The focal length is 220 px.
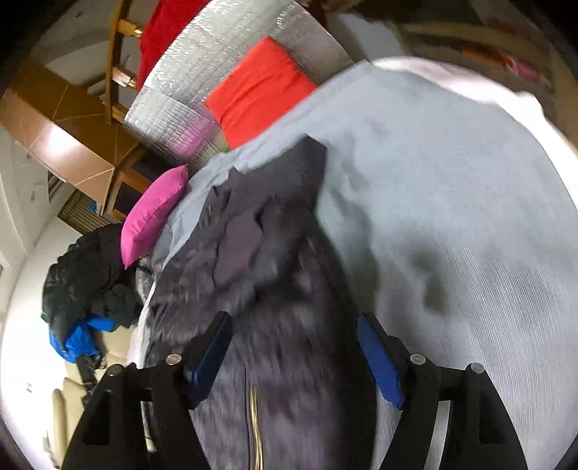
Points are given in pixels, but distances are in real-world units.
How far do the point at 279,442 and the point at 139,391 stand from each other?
0.134 meters

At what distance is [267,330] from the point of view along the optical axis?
7.42 inches

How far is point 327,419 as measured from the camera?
0.118 m

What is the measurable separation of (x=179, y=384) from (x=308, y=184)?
222 mm

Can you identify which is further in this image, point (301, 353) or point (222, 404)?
point (222, 404)

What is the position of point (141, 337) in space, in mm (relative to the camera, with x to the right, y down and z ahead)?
(-569, 311, 649)

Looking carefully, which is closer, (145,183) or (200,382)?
(200,382)

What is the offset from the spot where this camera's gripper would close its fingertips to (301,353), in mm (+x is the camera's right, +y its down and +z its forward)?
(5, 37, 26)

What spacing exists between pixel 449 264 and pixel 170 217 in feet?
2.674

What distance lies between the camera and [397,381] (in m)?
0.062

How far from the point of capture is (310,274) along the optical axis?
7.26 inches

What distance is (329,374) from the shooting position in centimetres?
13.4

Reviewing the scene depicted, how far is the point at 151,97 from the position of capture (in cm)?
67.9

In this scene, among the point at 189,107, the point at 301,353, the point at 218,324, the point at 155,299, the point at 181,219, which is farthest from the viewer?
the point at 189,107

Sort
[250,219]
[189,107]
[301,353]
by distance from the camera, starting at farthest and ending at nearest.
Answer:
[189,107] > [250,219] > [301,353]

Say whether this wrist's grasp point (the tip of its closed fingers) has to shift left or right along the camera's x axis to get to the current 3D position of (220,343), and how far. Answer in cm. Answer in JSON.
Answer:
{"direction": "left", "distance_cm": 3.4}

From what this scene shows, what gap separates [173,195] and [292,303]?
64.9cm

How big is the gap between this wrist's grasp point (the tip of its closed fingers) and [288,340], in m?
0.051

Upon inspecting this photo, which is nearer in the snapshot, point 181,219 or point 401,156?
point 401,156

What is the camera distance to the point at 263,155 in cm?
47.8

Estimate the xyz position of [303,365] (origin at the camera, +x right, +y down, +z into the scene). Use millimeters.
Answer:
(8, 81, 149)

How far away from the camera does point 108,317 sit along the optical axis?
2.183ft

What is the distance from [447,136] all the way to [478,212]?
0.321 feet

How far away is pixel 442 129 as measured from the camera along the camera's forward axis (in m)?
0.169

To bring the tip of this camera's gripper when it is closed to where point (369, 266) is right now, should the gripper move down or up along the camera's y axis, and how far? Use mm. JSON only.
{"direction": "up", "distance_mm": 27}

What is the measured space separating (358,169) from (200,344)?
231 mm

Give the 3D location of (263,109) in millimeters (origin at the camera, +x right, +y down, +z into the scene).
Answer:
(-102, -493, 635)
